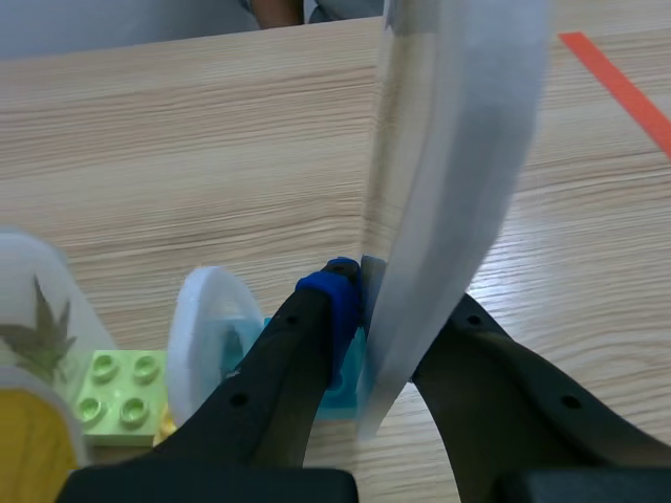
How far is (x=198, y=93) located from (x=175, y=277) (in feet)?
0.523

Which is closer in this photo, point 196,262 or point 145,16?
point 196,262

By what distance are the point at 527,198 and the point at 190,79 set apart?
0.254 m

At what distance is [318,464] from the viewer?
0.509ft

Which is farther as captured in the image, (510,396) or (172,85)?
(172,85)

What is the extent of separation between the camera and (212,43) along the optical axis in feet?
1.106

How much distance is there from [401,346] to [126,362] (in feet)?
0.368

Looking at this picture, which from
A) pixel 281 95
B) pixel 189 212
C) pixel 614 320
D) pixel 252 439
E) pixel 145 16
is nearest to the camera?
pixel 252 439

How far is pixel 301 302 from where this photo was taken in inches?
5.01

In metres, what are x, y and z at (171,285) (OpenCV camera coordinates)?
(-0.084, 0.012, 0.204)

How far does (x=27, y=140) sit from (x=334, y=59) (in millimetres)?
225

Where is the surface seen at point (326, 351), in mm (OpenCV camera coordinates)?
(-4, 29, 133)

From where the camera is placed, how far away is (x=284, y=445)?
9.0 cm

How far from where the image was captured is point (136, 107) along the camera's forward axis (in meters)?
0.292

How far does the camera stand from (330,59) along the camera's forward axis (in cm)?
31.6

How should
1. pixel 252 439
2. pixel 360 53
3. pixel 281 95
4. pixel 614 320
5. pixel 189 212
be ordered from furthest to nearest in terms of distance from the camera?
1. pixel 360 53
2. pixel 281 95
3. pixel 189 212
4. pixel 614 320
5. pixel 252 439

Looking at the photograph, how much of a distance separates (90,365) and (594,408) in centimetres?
16.1

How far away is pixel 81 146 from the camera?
0.887ft

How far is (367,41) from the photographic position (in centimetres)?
32.9

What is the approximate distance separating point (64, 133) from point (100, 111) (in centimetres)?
2.9

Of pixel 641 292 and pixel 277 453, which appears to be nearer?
pixel 277 453

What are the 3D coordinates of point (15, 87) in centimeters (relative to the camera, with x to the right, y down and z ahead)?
(-25.0, -13.4, 31.5)

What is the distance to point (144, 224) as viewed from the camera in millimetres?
228
